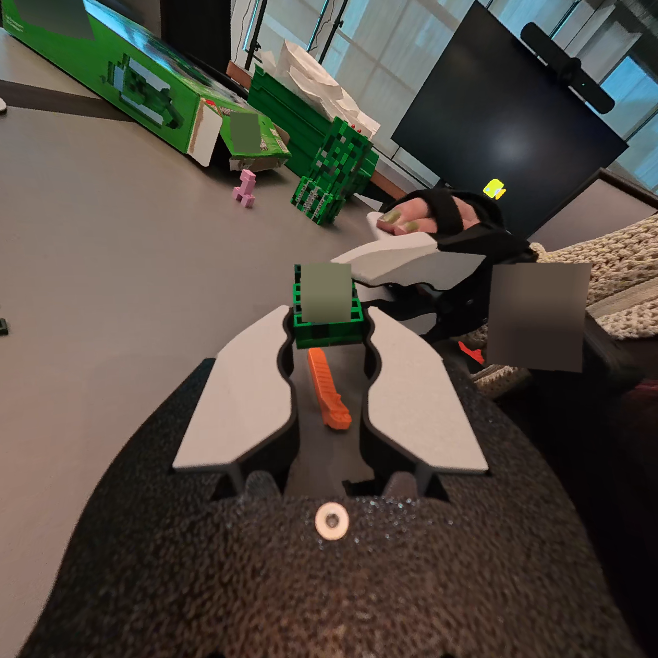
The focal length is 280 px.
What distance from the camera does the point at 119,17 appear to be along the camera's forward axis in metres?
0.413

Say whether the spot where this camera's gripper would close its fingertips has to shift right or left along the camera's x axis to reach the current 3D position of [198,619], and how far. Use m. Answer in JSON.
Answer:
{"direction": "left", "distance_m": 0.019}

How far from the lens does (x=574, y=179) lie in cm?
241.7

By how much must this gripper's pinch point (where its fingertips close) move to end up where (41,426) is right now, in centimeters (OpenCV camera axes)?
(-11.8, 4.9, -3.1)

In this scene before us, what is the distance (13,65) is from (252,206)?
0.925 ft

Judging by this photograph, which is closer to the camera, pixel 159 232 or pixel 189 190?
pixel 159 232

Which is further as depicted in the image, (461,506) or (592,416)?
(592,416)

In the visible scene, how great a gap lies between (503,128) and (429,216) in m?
3.019

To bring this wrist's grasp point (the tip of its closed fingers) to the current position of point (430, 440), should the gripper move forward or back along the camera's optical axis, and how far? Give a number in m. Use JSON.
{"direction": "back", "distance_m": 0.076}

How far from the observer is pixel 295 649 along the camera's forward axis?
0.037m

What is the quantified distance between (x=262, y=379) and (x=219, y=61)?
1.769 meters

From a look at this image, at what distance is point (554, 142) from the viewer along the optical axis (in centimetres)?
230.6

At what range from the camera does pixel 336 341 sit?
131mm

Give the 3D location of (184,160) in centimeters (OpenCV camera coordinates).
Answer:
(-19.5, -22.7, 37.2)

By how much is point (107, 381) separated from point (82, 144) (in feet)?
0.919

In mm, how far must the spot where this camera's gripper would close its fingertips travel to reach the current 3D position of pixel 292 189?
496

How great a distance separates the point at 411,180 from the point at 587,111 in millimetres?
1794

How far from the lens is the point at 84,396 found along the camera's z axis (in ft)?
0.420

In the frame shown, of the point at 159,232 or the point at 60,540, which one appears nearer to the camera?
the point at 60,540

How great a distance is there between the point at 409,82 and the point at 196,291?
4405 mm

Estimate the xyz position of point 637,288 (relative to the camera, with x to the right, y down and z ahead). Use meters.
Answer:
(0.270, -0.036, 0.242)

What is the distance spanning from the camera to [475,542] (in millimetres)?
47

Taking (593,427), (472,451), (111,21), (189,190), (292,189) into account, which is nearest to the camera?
(472,451)

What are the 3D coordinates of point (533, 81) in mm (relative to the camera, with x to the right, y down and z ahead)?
(1578, -1917, 2135)

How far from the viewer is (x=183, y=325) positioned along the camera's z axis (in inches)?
7.31

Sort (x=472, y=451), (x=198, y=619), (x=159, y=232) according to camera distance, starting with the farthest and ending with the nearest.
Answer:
(x=159, y=232) > (x=472, y=451) > (x=198, y=619)

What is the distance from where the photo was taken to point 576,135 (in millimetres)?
2271
